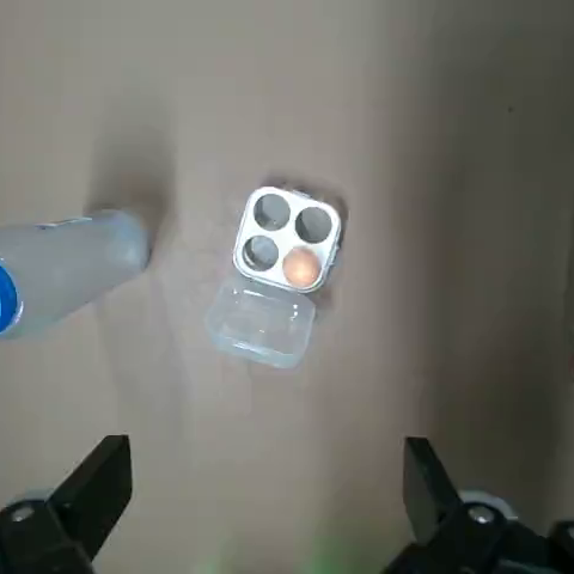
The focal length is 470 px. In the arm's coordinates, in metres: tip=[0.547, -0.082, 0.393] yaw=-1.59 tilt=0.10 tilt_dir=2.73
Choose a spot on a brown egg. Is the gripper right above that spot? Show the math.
Brown egg: at (299, 263)
Where the gripper would land: (305, 269)
Gap right in the picture ≈ -0.006 m
Gap up in the picture ≈ 0.006 m
Picture right, in the arm's axes = (cos(yaw), sin(yaw)) = (cos(-1.59), sin(-1.59)) = (-0.019, -1.000)
Picture up, in the arm's axes = (-sin(yaw), cos(yaw)) = (1.000, -0.019)
Move = gap right × picture right + gap up × picture up = -0.006 × (-0.019, -1.000) + 0.006 × (1.000, -0.019) = (0.006, 0.006) m
Goal = tip + move = (0.547, -0.082) + (0.006, 0.006) = (0.553, -0.076) m
Distance to move = √(0.006² + 0.006²) = 0.008 m
Lined up (within 0.02 m)? 0.008 < 0.02, so yes
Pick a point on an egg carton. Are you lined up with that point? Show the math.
Egg carton: at (284, 220)
Where the gripper would land: (305, 269)
Gap right in the picture ≈ -0.025 m
Gap up in the picture ≈ 0.050 m
Picture right, in the arm's axes = (cos(yaw), sin(yaw)) = (cos(-1.59), sin(-1.59)) = (-0.019, -1.000)
Picture up, in the arm's axes = (-sin(yaw), cos(yaw)) = (1.000, -0.019)
Move = gap right × picture right + gap up × picture up = -0.025 × (-0.019, -1.000) + 0.050 × (1.000, -0.019) = (0.050, 0.024) m
Goal = tip + move = (0.547, -0.082) + (0.050, 0.024) = (0.597, -0.058) m
Distance to move = √(0.050² + 0.024²) = 0.055 m
Lined up (within 0.02 m)? 0.055 ≥ 0.02, so no
